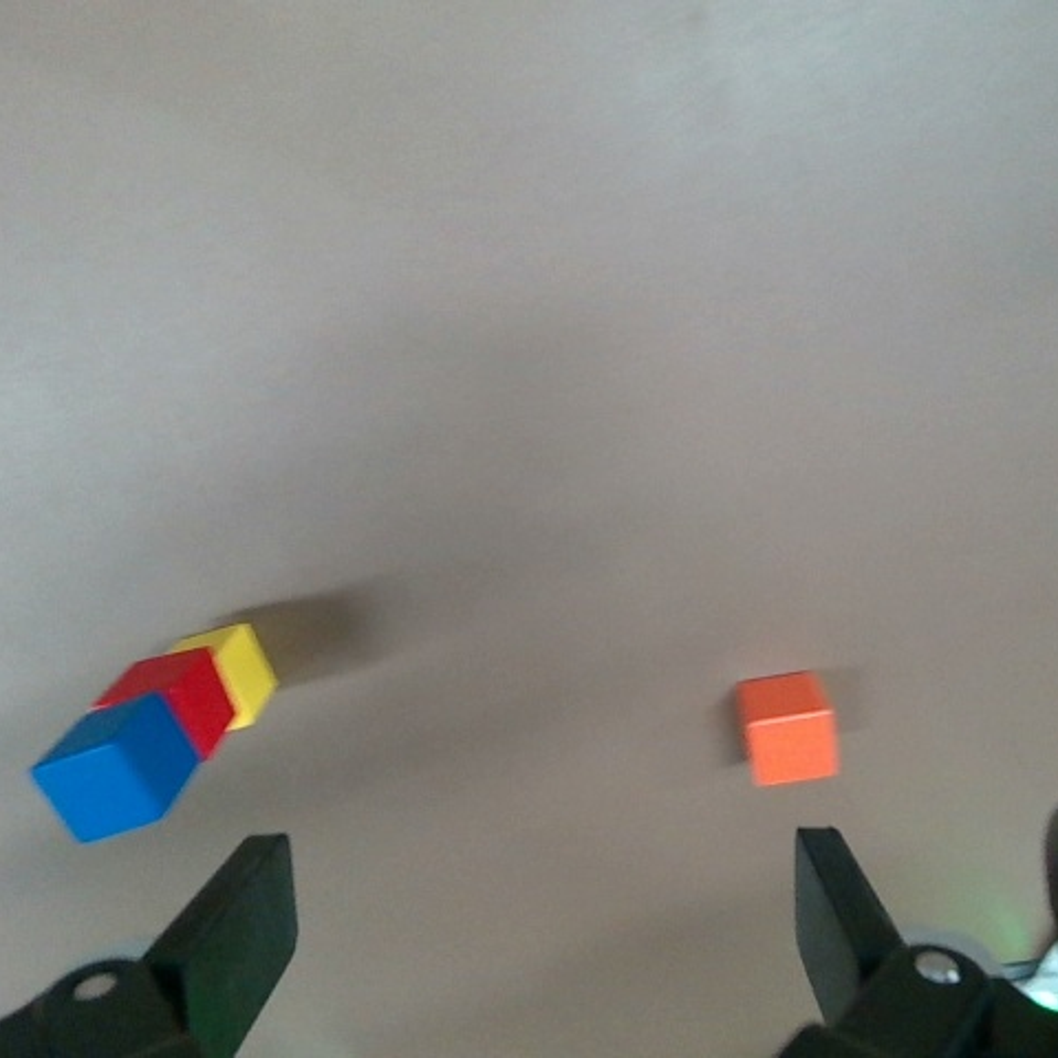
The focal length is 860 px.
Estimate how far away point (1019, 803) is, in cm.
61.3
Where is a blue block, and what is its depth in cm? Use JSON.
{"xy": [117, 770], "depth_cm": 41.1}
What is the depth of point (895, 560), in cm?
54.2
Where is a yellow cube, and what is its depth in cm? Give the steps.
Pixel: (250, 682)
Opposite edges: (207, 633), (262, 708)
Span in pixels = sqrt((262 - 207)^2 + (708 - 633)^2) = 93 px
Real span: about 5.8 cm
Distance from the camera = focal length * real span / span in pixels = 860 * 5.8 / 93 = 53.6 cm
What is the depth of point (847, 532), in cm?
53.4
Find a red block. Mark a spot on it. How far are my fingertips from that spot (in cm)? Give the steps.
Where the fingertips would meet: at (544, 843), depth: about 16.4 cm
Red block: at (186, 677), depth: about 47.0 cm
Forward = object depth - fingertip depth = 47.0 - 16.4 = 30.6 cm
Right of the fingertips: about -21.9 cm
Down from the fingertips: about 2.1 cm
Distance = sqrt(forward^2 + right^2 + down^2) = sqrt(30.6^2 + (-21.9)^2 + 2.1^2) = 37.7 cm
